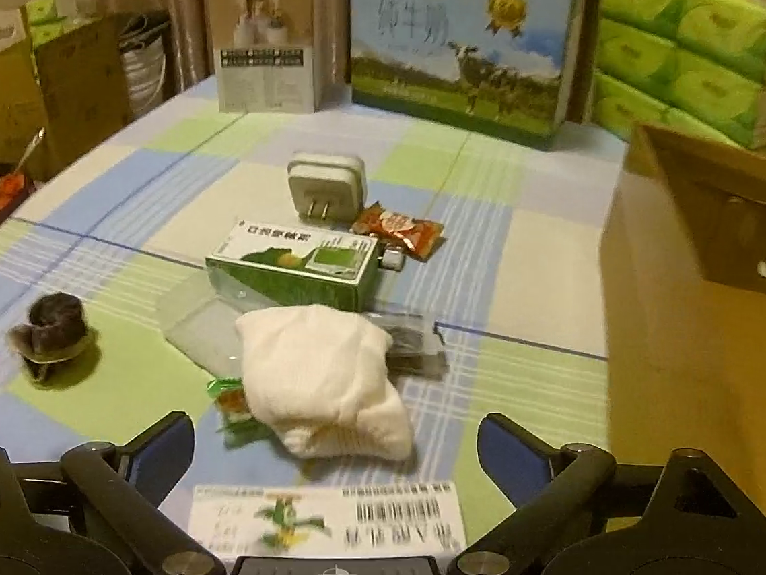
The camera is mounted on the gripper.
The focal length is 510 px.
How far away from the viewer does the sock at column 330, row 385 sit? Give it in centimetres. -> 24.2
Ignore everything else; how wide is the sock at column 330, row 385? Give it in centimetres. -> 7.4
